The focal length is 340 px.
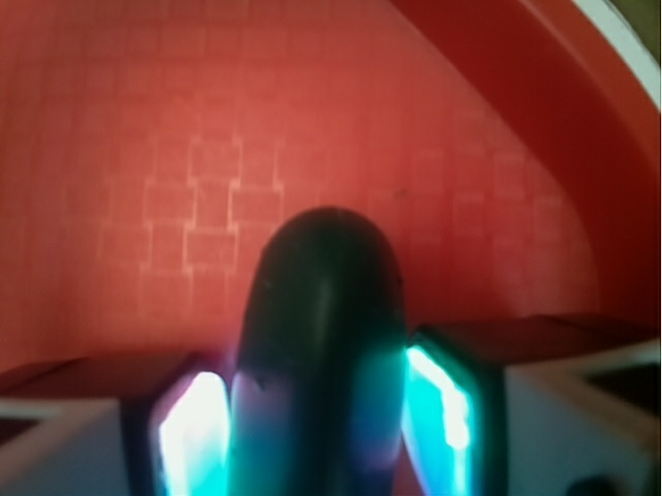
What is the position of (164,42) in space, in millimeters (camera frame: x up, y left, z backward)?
(49, 35, -77)

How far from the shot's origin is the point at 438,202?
8.0 cm

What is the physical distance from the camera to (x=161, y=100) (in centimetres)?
7.7

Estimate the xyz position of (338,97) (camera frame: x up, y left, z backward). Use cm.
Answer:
(3.6, -0.6, -7.9)

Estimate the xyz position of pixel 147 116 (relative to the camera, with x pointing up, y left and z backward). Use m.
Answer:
(0.032, 0.039, -0.077)

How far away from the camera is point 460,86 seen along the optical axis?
0.080 meters

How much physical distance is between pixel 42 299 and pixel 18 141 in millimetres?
38

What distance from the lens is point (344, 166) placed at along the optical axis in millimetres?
79

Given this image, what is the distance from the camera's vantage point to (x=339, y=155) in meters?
0.079

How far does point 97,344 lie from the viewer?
0.077 m

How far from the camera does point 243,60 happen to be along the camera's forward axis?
0.255 ft

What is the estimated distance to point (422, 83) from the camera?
0.080 meters

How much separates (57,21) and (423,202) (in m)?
0.100

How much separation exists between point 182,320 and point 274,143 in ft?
0.151

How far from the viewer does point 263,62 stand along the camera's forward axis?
7.8cm
